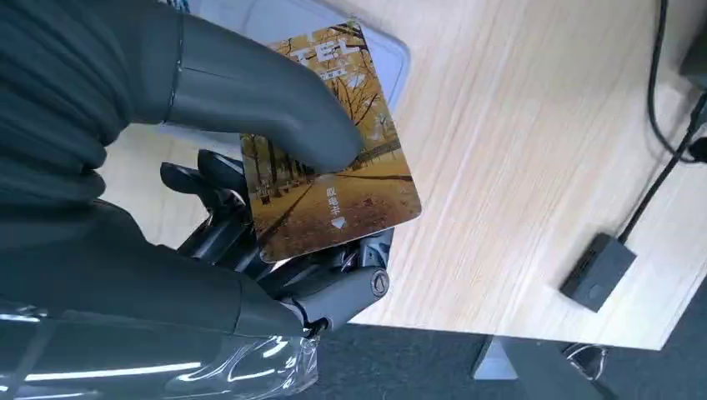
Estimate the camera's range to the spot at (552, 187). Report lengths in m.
0.304 m
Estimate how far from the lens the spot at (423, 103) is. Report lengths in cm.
23.5 cm
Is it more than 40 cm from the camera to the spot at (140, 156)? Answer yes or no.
No
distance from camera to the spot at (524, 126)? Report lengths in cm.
27.1 cm
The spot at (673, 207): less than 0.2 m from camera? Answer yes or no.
No
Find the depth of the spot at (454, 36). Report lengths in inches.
9.0 in
